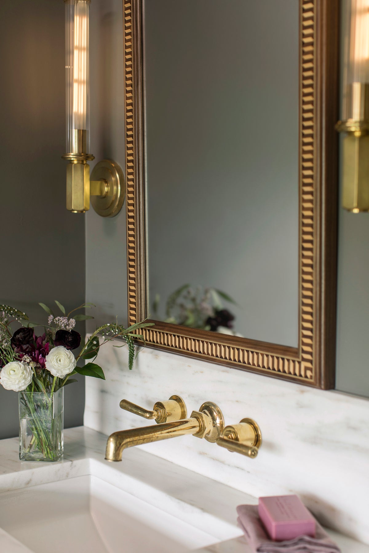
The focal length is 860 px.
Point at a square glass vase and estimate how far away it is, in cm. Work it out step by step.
Location: (41, 425)
Edges: (40, 460), (42, 392)
Apparent span = √((42 − 40)² + (460 − 392)²) = 68 px
Real span ≈ 12.0 cm
Depth = focal length × real span ÷ apparent span = 860 × 12.0 ÷ 68 = 151.8 cm
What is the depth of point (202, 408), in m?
1.40
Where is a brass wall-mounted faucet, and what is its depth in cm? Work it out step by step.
Location: (184, 426)
Edges: (113, 433), (259, 429)
Apparent span = √((259 − 113)² + (433 − 429)²) = 146 px
Real span ≈ 22.6 cm
Depth = focal length × real span ÷ apparent span = 860 × 22.6 ÷ 146 = 133.1 cm
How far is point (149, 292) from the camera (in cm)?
154.6
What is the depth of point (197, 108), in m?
1.41
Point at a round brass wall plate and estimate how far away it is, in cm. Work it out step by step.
Location: (112, 188)
Edges: (108, 159), (109, 216)
Apparent span = √((109 − 108)² + (216 − 159)²) = 57 px
Real span ≈ 10.9 cm
Depth = focal length × real span ÷ apparent span = 860 × 10.9 ÷ 57 = 164.5 cm
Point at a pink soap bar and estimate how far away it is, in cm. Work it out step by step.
Location: (285, 517)
Edges: (259, 505), (315, 530)
Apparent span = √((315 − 259)² + (530 − 505)²) = 61 px
Real span ≈ 8.3 cm
Depth = focal length × real span ÷ apparent span = 860 × 8.3 ÷ 61 = 117.0 cm
